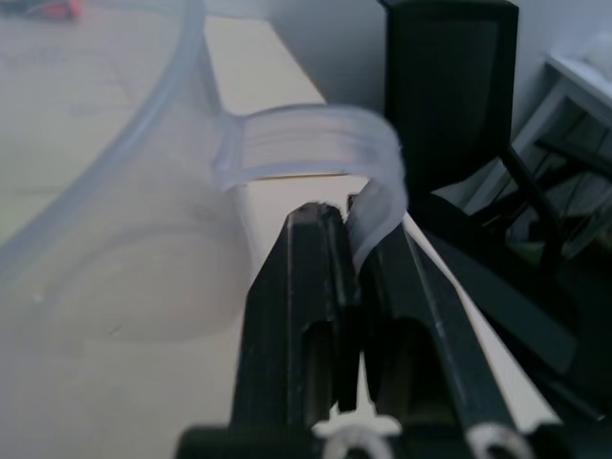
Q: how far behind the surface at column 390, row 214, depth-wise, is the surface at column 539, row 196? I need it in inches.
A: 33.5 in
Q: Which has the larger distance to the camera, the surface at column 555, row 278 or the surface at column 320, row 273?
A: the surface at column 555, row 278
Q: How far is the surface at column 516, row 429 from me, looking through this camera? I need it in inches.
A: 2.2 in
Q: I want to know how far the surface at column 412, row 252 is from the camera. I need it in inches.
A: 2.6 in
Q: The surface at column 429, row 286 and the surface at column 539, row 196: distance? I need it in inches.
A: 40.3 in
